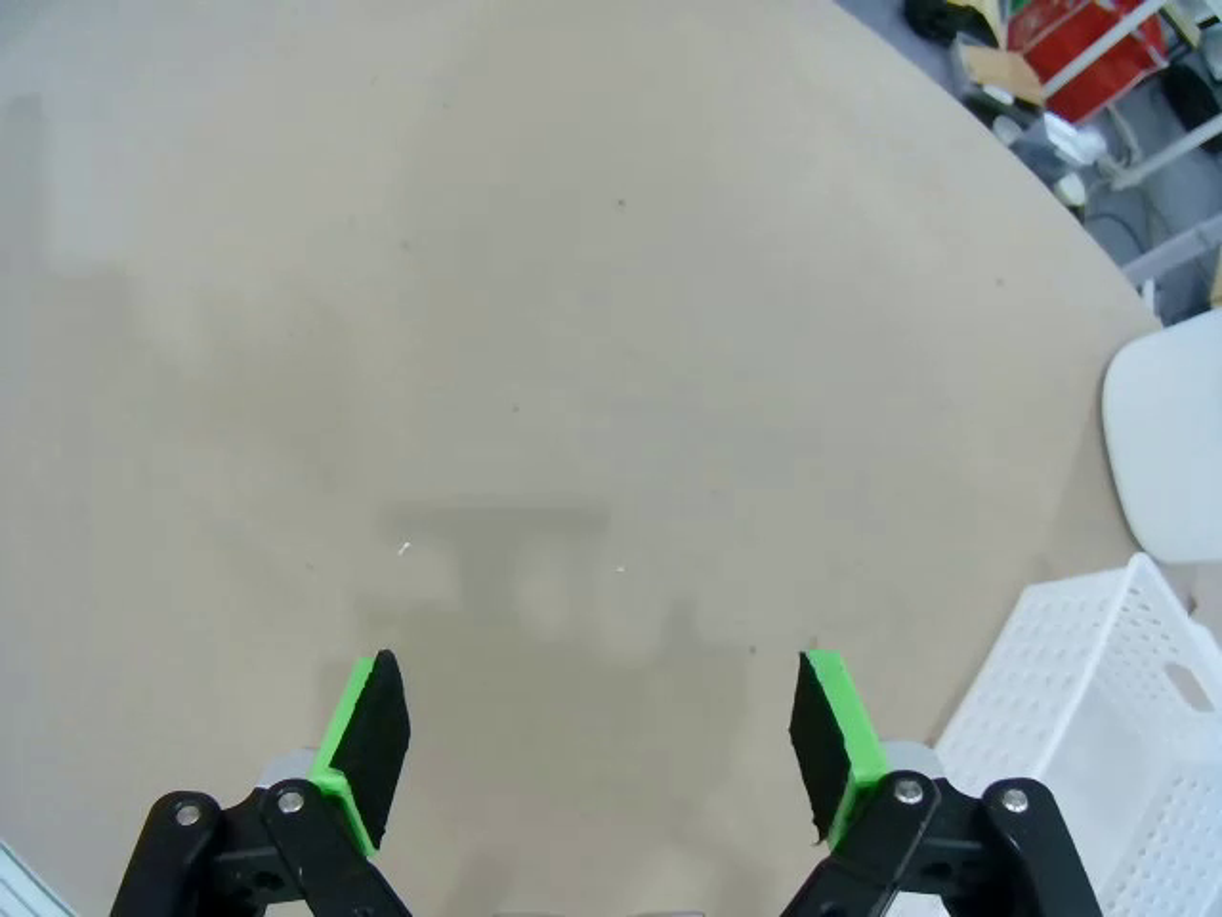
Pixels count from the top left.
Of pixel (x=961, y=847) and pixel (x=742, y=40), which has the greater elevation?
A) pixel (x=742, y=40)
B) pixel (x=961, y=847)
B)
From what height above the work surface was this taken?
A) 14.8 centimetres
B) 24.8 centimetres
B)
